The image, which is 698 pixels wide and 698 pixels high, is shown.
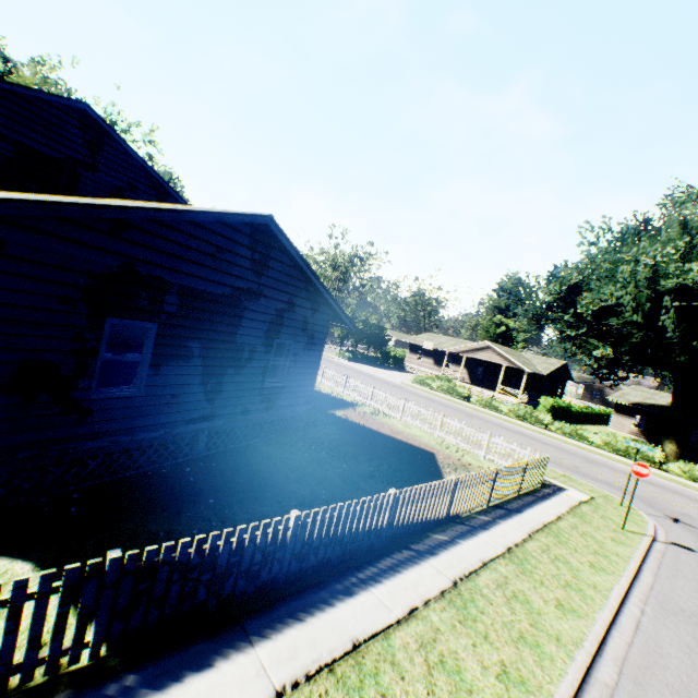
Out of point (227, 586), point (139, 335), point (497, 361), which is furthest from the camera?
point (497, 361)

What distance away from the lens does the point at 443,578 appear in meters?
6.80

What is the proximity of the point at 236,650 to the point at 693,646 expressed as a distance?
28.5ft

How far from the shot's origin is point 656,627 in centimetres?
708

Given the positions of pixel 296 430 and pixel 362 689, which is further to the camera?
pixel 296 430

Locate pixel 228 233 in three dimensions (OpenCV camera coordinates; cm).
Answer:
(-295, -282, 854)

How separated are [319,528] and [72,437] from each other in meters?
4.94

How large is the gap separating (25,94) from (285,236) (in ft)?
35.6

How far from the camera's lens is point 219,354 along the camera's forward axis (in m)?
9.23

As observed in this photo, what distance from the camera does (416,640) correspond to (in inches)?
205

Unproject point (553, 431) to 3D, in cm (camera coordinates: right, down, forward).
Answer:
(1658, 668, 2830)

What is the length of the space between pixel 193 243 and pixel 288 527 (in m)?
6.18

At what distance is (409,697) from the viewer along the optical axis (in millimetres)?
4355

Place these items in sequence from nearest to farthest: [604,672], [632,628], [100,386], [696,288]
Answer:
[604,672]
[632,628]
[100,386]
[696,288]

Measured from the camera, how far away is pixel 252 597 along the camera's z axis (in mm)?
5391

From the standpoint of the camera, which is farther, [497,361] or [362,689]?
[497,361]

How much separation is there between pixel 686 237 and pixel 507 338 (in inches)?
1367

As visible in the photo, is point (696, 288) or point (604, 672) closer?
point (604, 672)

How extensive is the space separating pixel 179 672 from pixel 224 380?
6441 mm

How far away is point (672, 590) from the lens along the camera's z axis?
8.66 m

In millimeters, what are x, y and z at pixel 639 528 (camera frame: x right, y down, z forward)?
(9968, 6153, 11969)

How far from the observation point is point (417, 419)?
20.6 m

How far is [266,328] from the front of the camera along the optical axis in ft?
34.8
